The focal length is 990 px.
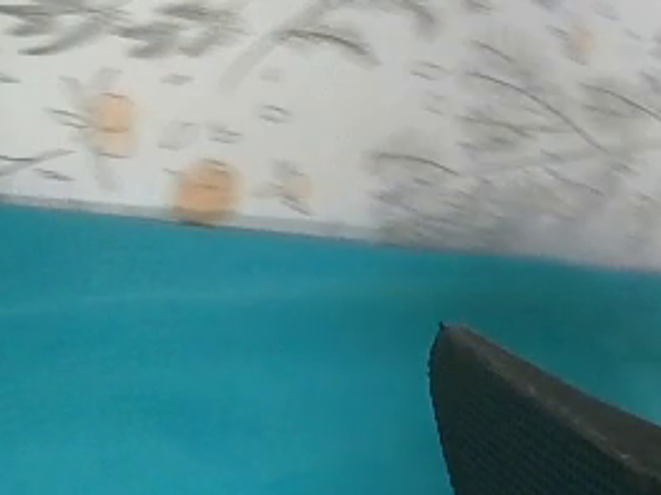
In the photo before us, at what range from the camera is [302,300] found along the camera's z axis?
0.992 feet

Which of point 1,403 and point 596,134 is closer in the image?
point 1,403

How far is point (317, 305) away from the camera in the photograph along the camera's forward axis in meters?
0.306

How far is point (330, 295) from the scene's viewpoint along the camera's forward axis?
1.010 feet

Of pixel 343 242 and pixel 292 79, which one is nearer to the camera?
pixel 292 79

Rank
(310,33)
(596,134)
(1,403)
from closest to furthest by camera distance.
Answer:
1. (1,403)
2. (310,33)
3. (596,134)

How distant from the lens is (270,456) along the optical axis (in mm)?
313

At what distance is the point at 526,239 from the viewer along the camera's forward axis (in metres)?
0.357

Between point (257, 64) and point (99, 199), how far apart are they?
59 mm

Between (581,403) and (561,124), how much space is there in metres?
0.250

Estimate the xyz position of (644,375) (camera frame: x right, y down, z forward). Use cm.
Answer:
(11.9, 4.9, 40.6)

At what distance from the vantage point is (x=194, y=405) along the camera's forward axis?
28.9cm

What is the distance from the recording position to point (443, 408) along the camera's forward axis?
0.485 feet

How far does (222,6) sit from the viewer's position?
267 millimetres

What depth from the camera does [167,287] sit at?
275 mm

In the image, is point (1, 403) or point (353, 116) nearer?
point (1, 403)

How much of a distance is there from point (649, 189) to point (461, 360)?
0.880ft

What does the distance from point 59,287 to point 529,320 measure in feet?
0.581

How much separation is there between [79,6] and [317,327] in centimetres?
12.3

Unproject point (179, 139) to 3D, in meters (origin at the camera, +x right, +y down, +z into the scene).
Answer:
(-0.042, -0.030, 0.270)

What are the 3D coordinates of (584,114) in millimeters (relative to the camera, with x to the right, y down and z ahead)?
(85, -46, 356)

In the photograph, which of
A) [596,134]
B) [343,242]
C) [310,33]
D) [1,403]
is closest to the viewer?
[1,403]

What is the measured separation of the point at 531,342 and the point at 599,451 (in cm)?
27.3
